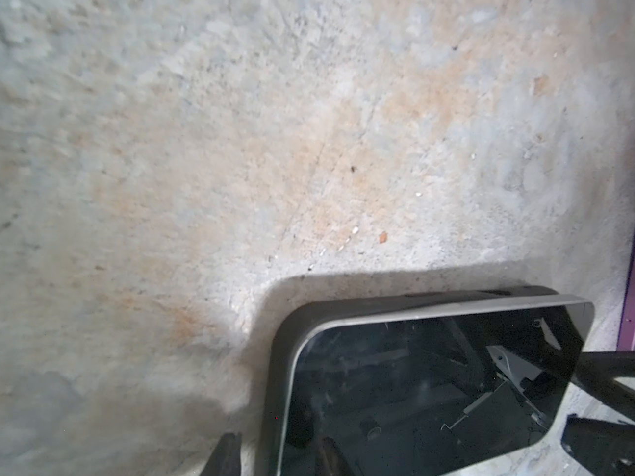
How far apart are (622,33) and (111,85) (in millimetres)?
204

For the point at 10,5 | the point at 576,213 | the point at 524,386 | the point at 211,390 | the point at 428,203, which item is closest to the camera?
the point at 10,5

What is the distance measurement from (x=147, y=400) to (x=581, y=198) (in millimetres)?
203

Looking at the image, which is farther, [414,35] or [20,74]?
[414,35]

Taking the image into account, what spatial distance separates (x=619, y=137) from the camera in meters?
0.182

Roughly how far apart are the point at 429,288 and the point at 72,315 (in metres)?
0.116

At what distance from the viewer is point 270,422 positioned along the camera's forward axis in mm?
93

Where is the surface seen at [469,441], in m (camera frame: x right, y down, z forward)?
(0.062, 0.079, 0.138)

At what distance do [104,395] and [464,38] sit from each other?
14.4 centimetres

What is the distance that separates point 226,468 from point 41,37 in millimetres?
92

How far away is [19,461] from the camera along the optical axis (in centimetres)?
6.6

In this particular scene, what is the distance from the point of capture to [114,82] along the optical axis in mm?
66

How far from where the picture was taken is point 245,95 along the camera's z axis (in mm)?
81

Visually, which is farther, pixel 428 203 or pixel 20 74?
pixel 428 203

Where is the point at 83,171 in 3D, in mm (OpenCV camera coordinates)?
(-50, -13, 65)

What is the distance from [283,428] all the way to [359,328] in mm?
34

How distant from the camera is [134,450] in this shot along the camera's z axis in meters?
0.080

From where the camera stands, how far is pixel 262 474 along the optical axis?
96mm

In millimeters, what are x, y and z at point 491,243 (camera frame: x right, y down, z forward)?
(70, 3, 146)

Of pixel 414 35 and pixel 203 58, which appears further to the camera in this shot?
pixel 414 35

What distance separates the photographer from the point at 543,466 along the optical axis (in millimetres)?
222

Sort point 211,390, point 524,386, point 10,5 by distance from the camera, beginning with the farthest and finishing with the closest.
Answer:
point 524,386 > point 211,390 > point 10,5

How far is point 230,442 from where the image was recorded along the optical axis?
81 mm
